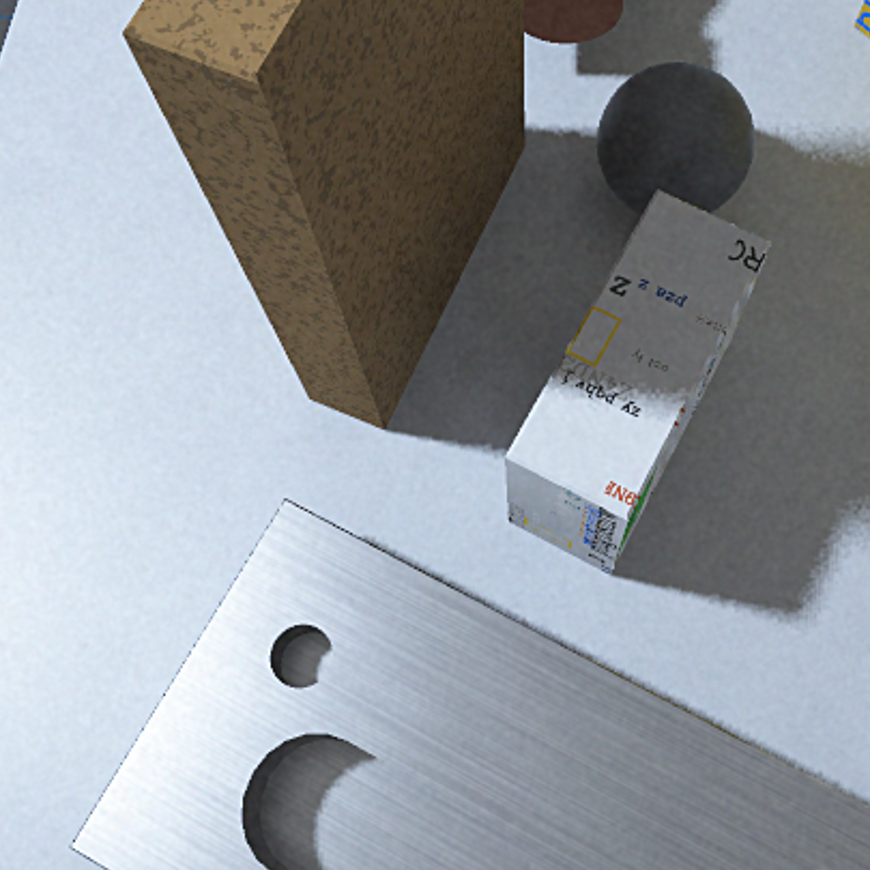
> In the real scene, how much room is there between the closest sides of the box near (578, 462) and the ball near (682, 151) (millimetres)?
14
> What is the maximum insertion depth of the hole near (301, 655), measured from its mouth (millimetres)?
11
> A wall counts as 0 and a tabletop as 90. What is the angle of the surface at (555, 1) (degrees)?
0
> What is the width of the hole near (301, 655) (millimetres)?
13
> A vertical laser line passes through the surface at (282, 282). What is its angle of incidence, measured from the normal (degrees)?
90
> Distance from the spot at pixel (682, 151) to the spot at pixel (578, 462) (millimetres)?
89
